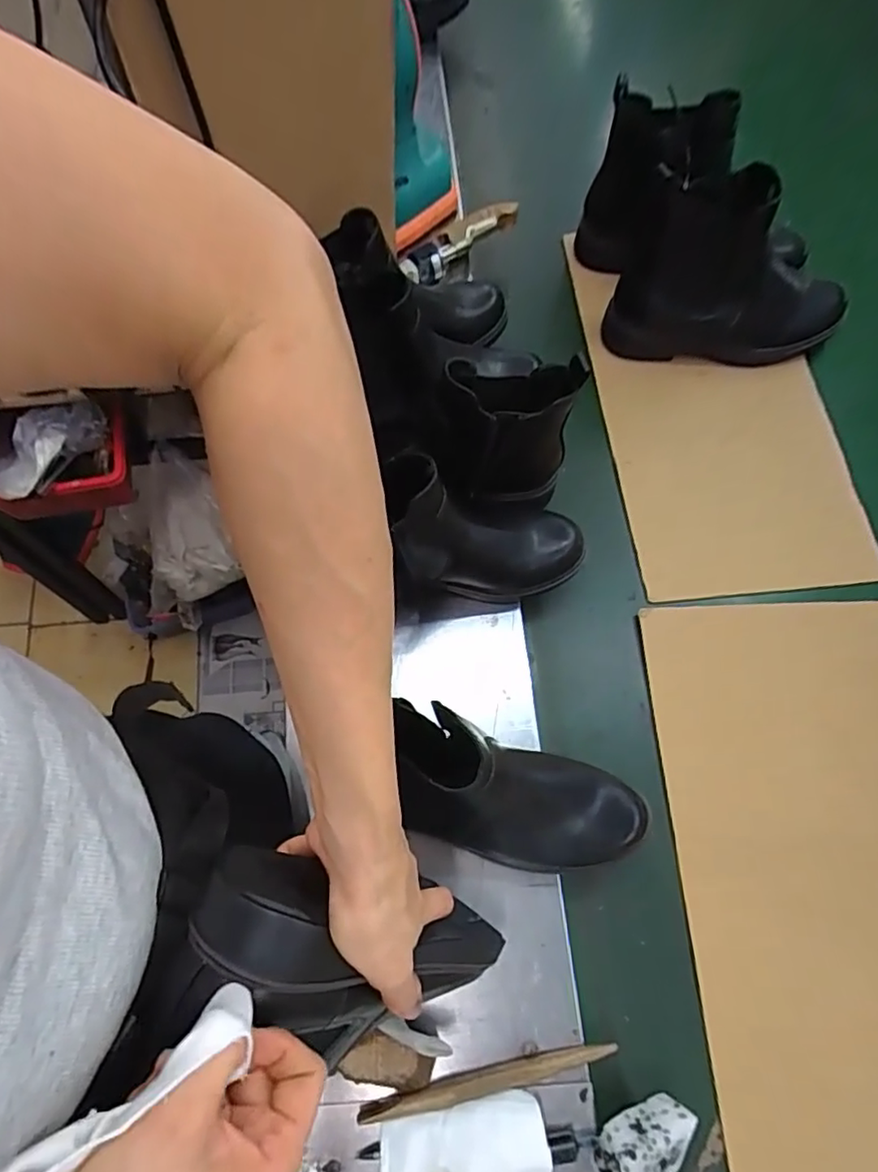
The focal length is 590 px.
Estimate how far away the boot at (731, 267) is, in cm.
64.8
